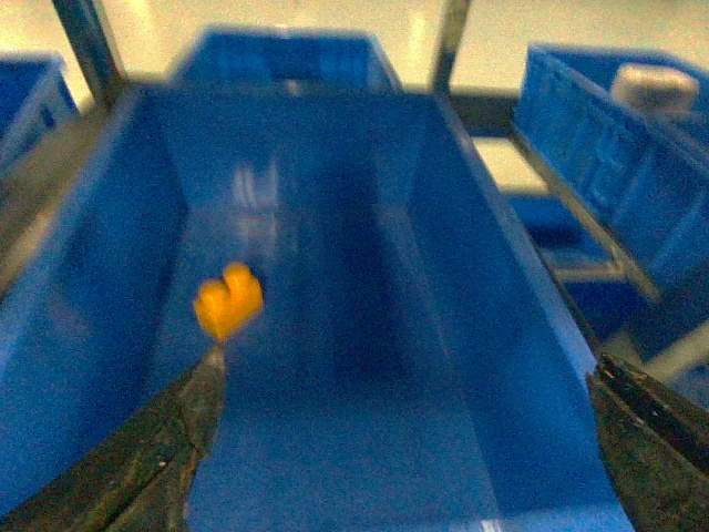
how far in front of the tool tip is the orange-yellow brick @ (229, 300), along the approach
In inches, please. 12.9 in
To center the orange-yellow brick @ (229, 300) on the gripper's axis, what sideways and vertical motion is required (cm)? Left: 15.4 cm; down: 19.8 cm
